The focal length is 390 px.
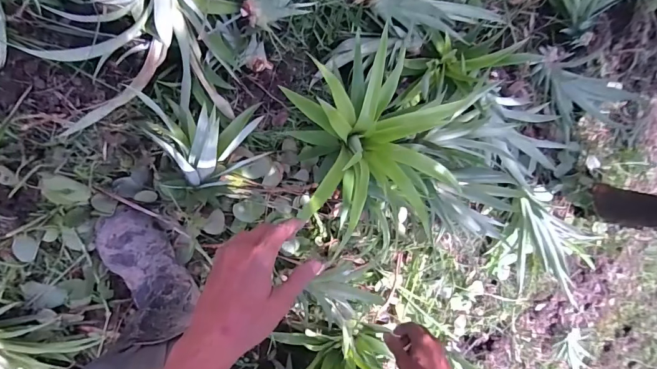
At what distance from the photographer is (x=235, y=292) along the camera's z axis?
1.152 feet

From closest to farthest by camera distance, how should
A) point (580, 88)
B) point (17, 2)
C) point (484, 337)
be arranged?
point (17, 2) → point (580, 88) → point (484, 337)

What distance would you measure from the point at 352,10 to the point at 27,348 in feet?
2.752

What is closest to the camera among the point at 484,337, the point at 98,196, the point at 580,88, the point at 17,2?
the point at 17,2

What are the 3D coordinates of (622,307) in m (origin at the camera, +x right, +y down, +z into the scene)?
(1.659, 0.695, 2.181)

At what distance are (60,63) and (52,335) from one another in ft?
1.498

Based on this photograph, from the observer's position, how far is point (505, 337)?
1.421m

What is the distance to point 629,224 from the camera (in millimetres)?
1137

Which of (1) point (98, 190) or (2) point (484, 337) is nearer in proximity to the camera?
(1) point (98, 190)

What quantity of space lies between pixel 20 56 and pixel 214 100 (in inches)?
9.95

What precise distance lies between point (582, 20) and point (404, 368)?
1.103 meters

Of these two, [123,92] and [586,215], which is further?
[586,215]

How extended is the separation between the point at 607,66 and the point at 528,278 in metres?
0.771

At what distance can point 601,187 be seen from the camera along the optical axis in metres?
1.186

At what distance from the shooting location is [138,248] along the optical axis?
0.674m

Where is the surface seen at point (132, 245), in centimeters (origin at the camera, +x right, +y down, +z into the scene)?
(-34.0, 10.5, 67.0)

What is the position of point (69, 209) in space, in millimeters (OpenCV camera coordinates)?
(-417, 40, 623)

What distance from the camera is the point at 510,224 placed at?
1.177 m

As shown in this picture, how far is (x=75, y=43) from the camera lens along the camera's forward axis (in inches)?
21.54

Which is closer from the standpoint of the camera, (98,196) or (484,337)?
(98,196)

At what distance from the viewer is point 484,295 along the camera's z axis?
131.6 centimetres

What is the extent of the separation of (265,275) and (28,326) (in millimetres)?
529

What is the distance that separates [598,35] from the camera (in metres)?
1.165
